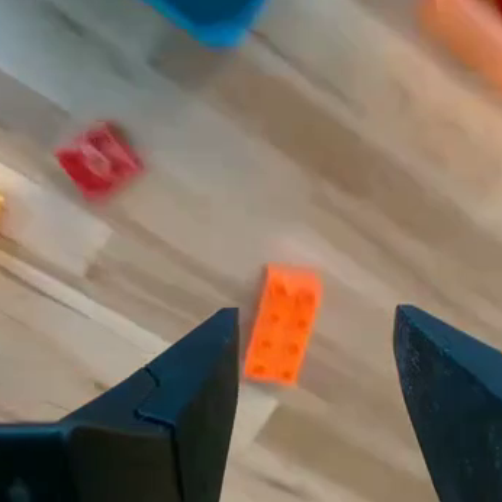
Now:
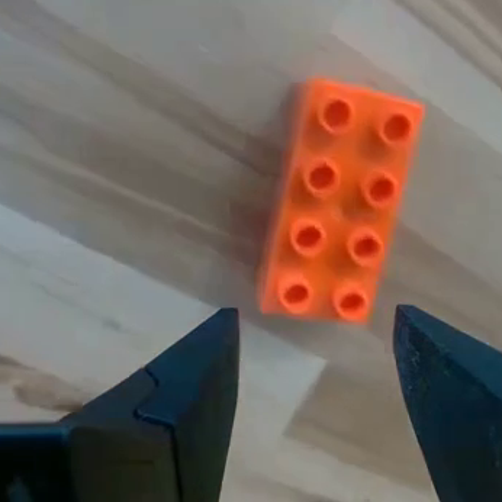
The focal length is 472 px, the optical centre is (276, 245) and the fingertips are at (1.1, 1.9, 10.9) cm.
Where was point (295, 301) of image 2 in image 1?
[258, 373]
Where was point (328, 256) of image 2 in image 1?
[276, 353]
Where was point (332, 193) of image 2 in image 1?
[278, 325]
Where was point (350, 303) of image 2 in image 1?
[285, 375]
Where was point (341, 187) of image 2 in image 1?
[282, 322]
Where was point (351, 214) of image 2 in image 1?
[287, 335]
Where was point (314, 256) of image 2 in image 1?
[270, 352]
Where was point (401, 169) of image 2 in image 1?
[310, 316]
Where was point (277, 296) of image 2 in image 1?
[250, 370]
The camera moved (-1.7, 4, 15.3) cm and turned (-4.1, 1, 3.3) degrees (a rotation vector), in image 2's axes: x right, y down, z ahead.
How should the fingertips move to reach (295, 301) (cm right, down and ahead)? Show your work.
In image 1: (258, 373)
Lens distortion: small
Corrected for the turn = (258, 373) rotated by (4.1, -1, -3.3) degrees = (256, 339)
Disparity in x = 256 - 295 = -39 px
Pixels from centre = 256 - 276 = -20 px
Depth = (focal length × move right - pixels from centre × move ahead) / disparity = (472 × (-1.7) - (-20) × 15.3) / (-39) = (-802.4 - (-306)) / (-39) = -496.4 / (-39) = 12.7 cm
Right of the camera = (x - centre x) × depth / focal length = (295 - 276) × 12.7 / 472 = 0.5 cm
Down from the camera = (y - centre y) × depth / focal length = (301 - 245) × 12.7 / 472 = 1.5 cm
Offset = (right, down, depth) - fingertips = (0.5, 1.5, 12.7) - (1.1, 1.9, 10.9) = (-0.6, -0.4, 1.8) cm
If I closed now, would that point be between the fingertips? no
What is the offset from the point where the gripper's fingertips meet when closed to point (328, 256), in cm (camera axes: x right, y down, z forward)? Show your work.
In image 1: (276, 353)
Lens distortion: small
Corrected for the turn = (276, 353) rotated by (4.1, -1, -3.3) degrees = (273, 318)
Disparity in y = 318 - 256 = 62 px
Pixels from centre = 318 - 245 = 73 px
Depth = (focal length × move down - pixels from centre × move ahead) / disparity = (472 × 4 - 73 × 15.3) / 62 = (1888 - 1116.9) / 62 = 771.1 / 62 = 12.4 cm
Right of the camera = (x - centre x) × depth / focal length = (328 - 276) × 12.4 / 472 = 1.4 cm
Down from the camera = (y - centre y) × depth / focal length = (256 - 245) × 12.4 / 472 = 0.3 cm
Offset = (right, down, depth) - fingertips = (1.4, 0.3, 12.4) - (1.1, 1.9, 10.9) = (0.3, -1.6, 1.5) cm
If I closed now, would that point be between the fingertips? no
